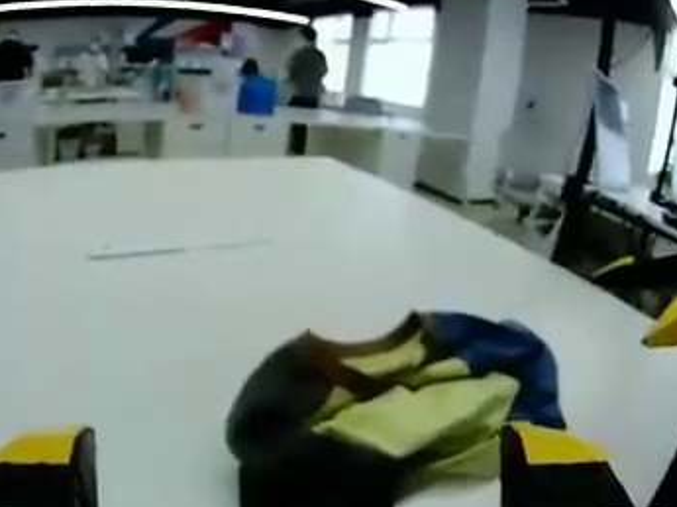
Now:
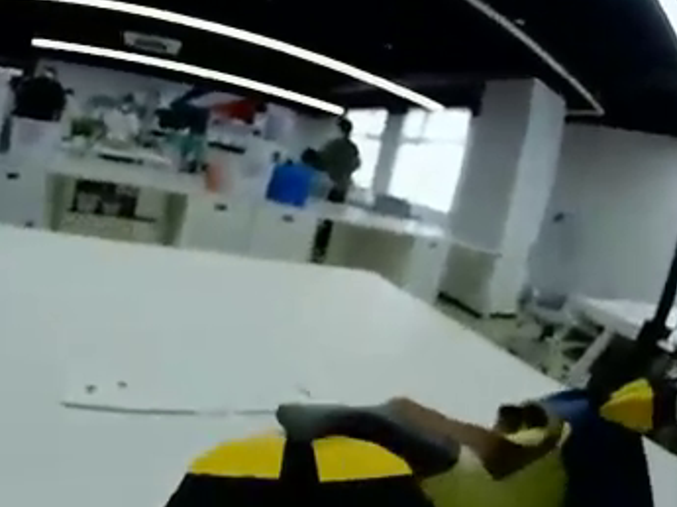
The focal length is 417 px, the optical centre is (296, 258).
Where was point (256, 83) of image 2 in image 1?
[218, 5]
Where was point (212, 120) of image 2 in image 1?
[178, 48]
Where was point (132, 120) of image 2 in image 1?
[101, 61]
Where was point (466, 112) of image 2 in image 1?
[430, 10]
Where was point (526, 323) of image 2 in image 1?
[503, 205]
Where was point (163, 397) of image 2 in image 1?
[162, 246]
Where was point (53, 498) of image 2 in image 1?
[95, 304]
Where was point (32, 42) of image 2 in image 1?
out of view
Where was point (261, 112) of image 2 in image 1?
[228, 33]
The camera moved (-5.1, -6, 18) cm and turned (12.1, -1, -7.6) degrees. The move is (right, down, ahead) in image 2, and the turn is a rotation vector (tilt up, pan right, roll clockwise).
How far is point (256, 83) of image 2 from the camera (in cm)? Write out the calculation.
In image 1: (218, 5)
Lens distortion: too large to triangulate
Estimated depth ≈ 567.8 cm
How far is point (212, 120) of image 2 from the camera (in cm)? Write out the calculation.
In image 1: (178, 48)
Lens distortion: too large to triangulate
Estimated depth ≈ 541.1 cm
